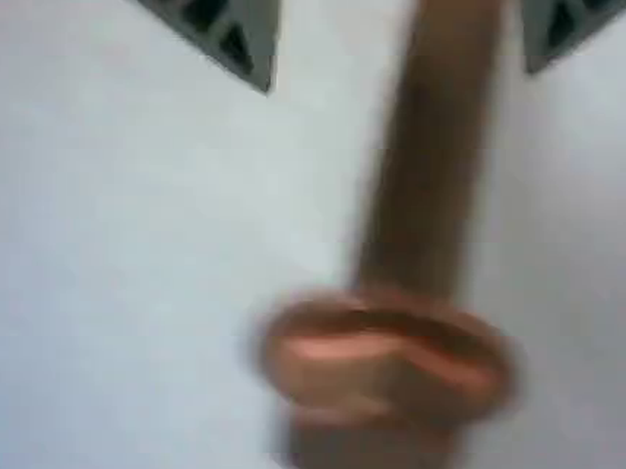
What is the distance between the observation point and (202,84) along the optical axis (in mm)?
147

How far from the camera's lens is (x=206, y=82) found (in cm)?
14.7

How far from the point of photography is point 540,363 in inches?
7.23

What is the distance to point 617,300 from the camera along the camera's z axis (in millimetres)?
173

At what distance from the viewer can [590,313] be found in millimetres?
175

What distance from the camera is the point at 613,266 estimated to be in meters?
0.168

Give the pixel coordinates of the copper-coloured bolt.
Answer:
(408, 285)

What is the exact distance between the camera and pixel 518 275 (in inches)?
6.67
